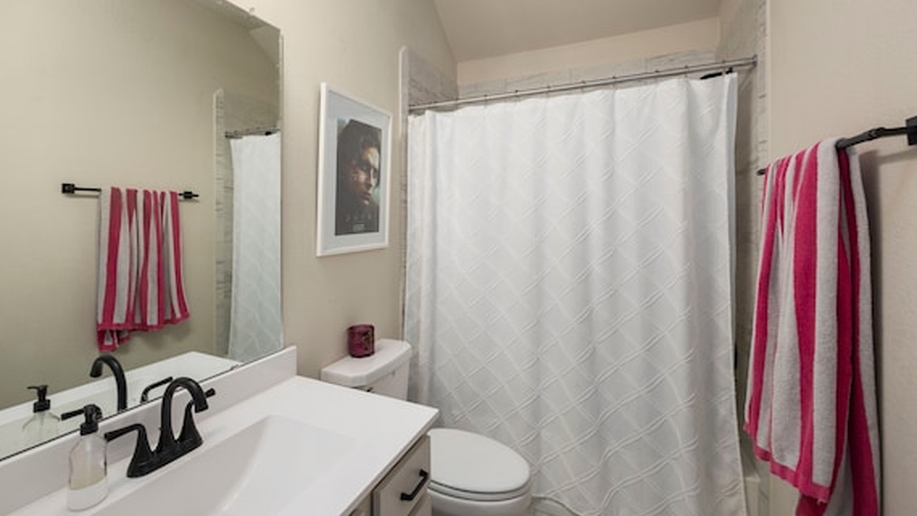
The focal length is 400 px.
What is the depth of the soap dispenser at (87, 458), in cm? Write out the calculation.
Edge pixels: (87, 404), (87, 509)
True span: about 18.9 cm
Span in pixels = 509 - 404 = 105 px
Distance = focal length * true span / span in pixels = 400 * 18.9 / 105 = 72.0 cm
